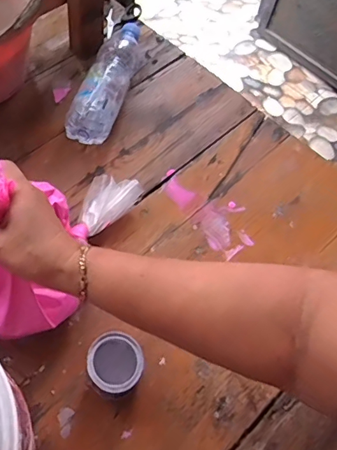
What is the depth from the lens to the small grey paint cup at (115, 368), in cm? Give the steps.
Opposite edges: (115, 331), (115, 398)
Physical span across the view: about 7.2 cm
Span in pixels = 398 - 331 = 67 px
Focal length: about 480 px
Distance = focal length * physical span / span in pixels = 480 * 7.2 / 67 = 51.6 cm
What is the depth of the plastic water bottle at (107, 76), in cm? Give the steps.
Opposite edges: (133, 22), (80, 143)
Physical span across the view: about 20.5 cm
Span in pixels = sqrt((133 - 80)^2 + (143 - 22)^2) = 132 px
Distance = focal length * physical span / span in pixels = 480 * 20.5 / 132 = 74.5 cm
